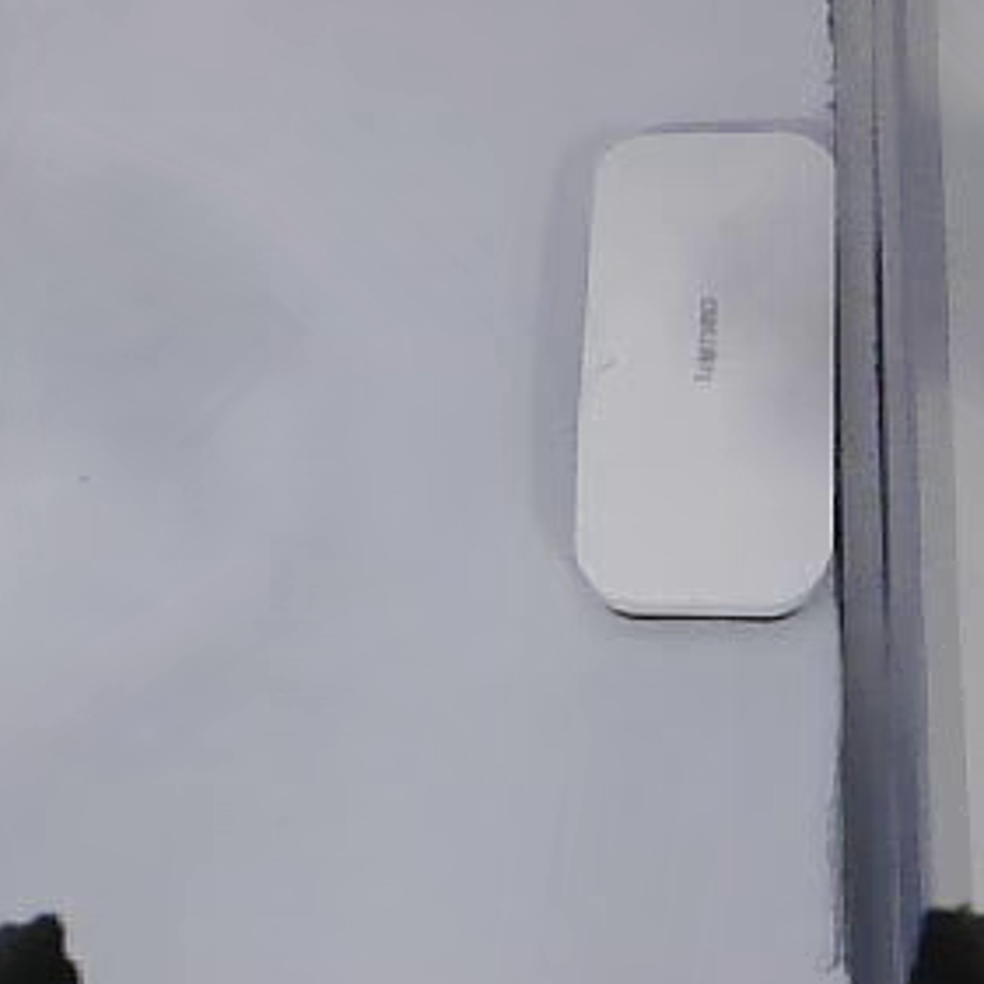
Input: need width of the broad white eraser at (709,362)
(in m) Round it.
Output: approximately 0.06 meters
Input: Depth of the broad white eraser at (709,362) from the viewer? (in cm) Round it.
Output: approximately 42 centimeters
